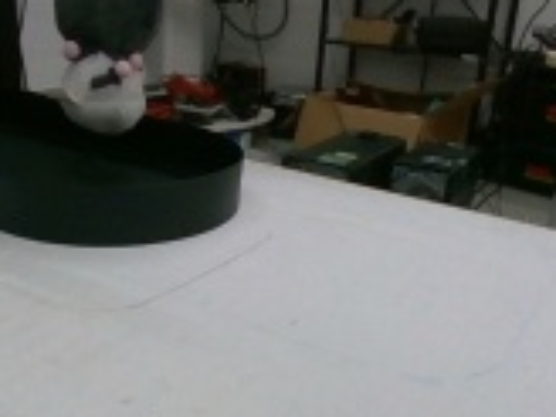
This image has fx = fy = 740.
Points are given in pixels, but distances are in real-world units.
* **Euclidean distance the spot at x=405, y=242 to the spot at x=439, y=300:** 0.07 meters
* **the spot at x=439, y=300 z distance from camera:** 0.32 meters
* **the spot at x=350, y=59 distance to camera:** 3.32 meters
